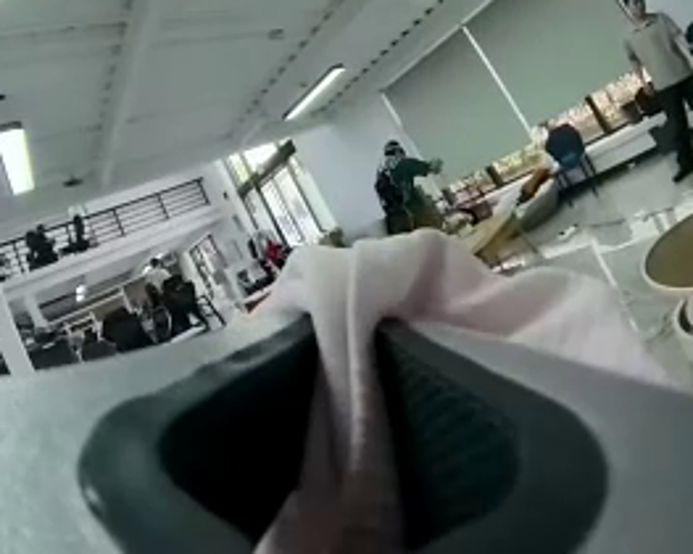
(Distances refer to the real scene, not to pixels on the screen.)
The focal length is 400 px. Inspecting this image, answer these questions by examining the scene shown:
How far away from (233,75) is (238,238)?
8.284ft

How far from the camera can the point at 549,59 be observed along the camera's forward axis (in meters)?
3.93

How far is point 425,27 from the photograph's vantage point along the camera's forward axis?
447.5 cm

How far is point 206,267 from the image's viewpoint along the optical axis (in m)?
5.59

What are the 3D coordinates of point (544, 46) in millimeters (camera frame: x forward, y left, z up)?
(3867, -2417, 2557)

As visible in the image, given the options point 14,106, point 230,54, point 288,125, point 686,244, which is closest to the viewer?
point 686,244

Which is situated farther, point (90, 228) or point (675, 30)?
point (90, 228)

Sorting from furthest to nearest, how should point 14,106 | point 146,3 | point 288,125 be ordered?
point 288,125 > point 14,106 > point 146,3

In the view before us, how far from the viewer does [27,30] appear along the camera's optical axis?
1.63 m

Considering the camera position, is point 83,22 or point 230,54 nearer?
point 83,22

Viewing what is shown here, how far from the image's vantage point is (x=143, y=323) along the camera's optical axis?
17.876 feet

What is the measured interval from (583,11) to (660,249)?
12.007ft

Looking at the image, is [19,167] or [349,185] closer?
[19,167]

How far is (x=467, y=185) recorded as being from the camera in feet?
18.15

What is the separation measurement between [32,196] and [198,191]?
90.22 inches

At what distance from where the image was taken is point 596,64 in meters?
3.63

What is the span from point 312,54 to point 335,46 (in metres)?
0.42

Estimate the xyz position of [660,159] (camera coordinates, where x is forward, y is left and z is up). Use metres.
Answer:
(3.487, -3.332, 0.971)

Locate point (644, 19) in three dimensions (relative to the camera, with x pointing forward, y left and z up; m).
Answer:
(2.372, -2.559, 1.900)

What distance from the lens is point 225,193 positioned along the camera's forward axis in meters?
5.38

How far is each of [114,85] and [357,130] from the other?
10.559 ft

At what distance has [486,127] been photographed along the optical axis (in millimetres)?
4857

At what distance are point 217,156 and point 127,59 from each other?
2312 mm
